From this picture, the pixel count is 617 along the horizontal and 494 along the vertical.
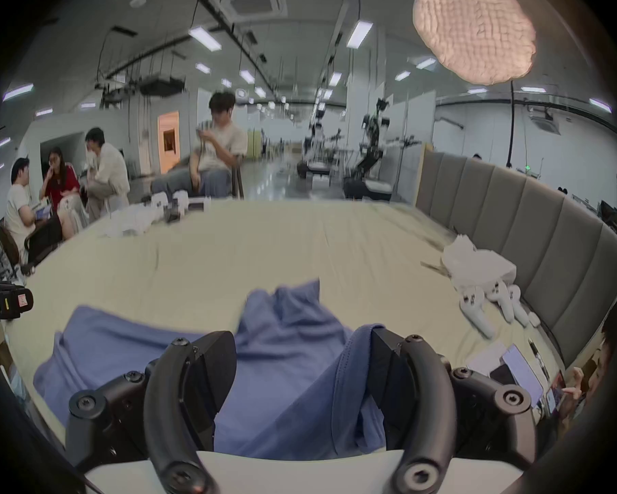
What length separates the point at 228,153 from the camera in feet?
4.429

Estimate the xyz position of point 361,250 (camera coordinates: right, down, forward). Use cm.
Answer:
(15.9, 1.2, 57.2)

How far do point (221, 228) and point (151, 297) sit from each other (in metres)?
0.373

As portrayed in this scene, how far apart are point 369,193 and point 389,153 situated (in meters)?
1.708

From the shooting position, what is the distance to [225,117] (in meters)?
1.249

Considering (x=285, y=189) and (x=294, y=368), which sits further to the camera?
(x=285, y=189)

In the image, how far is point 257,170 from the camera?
506.3 centimetres

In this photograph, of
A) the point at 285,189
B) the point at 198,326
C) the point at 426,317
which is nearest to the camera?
the point at 198,326

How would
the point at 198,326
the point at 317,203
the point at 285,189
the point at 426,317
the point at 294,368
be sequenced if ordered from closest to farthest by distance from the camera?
the point at 294,368, the point at 198,326, the point at 426,317, the point at 317,203, the point at 285,189

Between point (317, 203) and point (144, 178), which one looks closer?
point (317, 203)

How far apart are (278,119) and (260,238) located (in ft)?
24.351

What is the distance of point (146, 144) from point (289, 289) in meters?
8.366

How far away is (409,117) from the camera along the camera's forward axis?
245.3 cm

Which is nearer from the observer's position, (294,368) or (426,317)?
(294,368)

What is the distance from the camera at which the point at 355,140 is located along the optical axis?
497.1cm

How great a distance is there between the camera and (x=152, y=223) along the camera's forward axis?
0.672 meters

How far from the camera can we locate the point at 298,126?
6.361 m

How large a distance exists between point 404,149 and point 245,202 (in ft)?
10.155

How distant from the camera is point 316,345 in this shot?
297mm

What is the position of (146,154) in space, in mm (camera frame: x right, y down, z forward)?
(-5976, -3451, 4957)

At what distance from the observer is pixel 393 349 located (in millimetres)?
62

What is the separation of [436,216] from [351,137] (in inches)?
203.07

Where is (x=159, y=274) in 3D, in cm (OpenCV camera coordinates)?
(-38.7, 7.3, 40.3)
